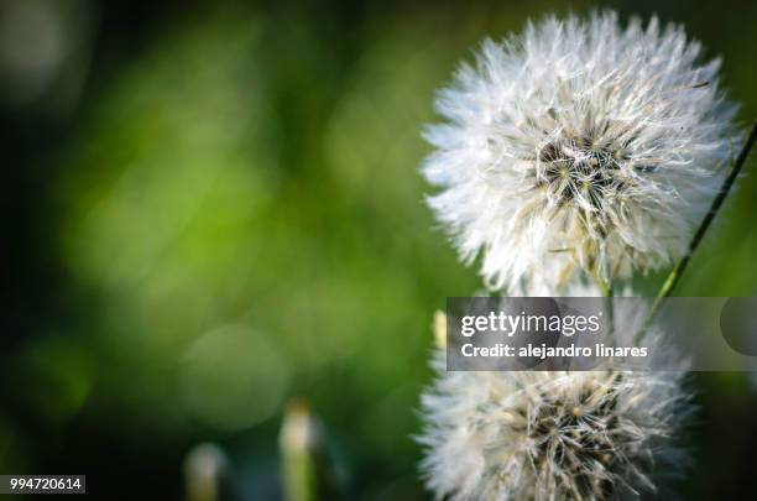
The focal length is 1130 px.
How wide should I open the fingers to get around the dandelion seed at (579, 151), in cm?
approximately 3.8 centimetres
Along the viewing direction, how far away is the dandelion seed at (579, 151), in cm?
approximately 13.9 centimetres
